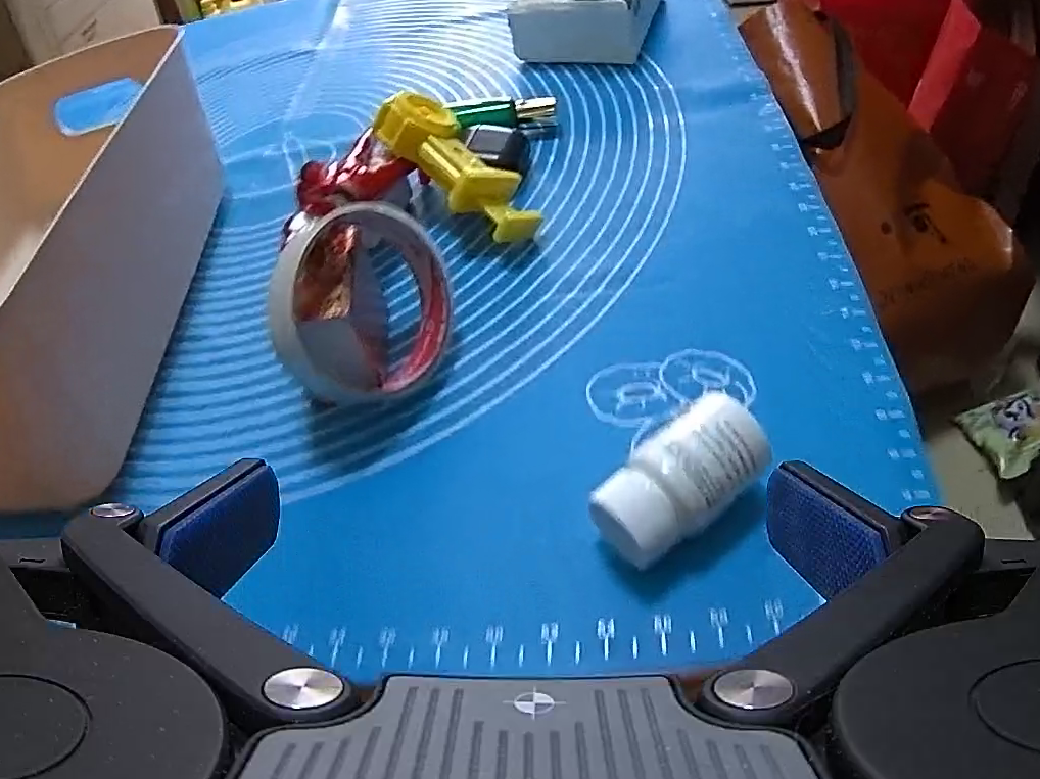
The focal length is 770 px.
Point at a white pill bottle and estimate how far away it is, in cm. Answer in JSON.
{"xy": [681, 480], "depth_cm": 25.4}
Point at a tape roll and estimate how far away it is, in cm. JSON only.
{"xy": [360, 317], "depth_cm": 33.0}
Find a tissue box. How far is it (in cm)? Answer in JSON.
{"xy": [589, 0], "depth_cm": 49.7}
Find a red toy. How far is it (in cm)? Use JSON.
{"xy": [355, 179], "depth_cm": 37.5}
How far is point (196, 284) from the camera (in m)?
0.420
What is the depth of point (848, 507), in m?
0.105
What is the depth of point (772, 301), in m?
0.352
